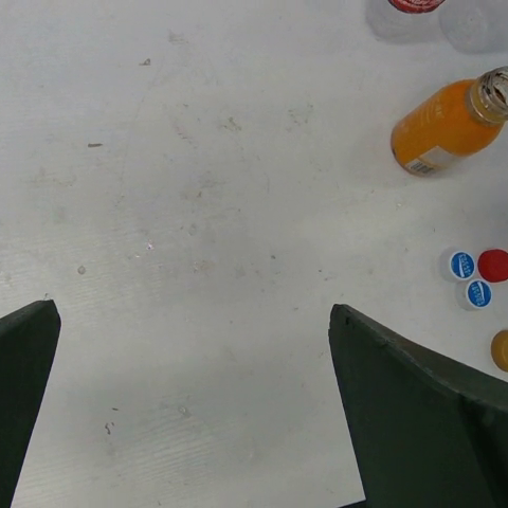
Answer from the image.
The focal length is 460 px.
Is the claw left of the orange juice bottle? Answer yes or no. yes
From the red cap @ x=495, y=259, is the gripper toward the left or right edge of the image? left
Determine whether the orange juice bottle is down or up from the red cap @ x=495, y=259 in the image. up
